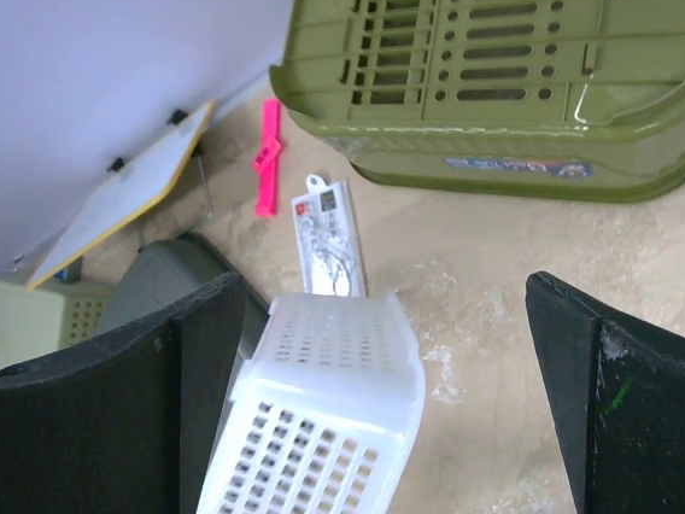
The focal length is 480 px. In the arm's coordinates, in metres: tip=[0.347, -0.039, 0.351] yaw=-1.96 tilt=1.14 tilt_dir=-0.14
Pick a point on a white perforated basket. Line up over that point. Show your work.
White perforated basket: pixel (317, 436)
Where the gripper would land: (558, 304)
Gap right in the image ≈ -0.111 m
Gap up in the image ≈ -0.082 m
Image right, in the arm's axes = (cos(yaw), sin(yaw)) = (cos(-1.96), sin(-1.96)) = (-0.379, -0.925)
Image up, in the arm's axes = (-sin(yaw), cos(yaw)) = (0.925, -0.379)
Move = gap right × image right + gap up × image up = -0.111 × (-0.379, -0.925) + (-0.082) × (0.925, -0.379) = (-0.034, 0.134) m
Goal = tip + move = (0.347, -0.039) + (-0.034, 0.134) = (0.313, 0.095) m
Distance to move = √((-0.034)² + 0.134²) = 0.138 m
Already lined up (within 0.02 m)? 0.138 ≥ 0.02, so no
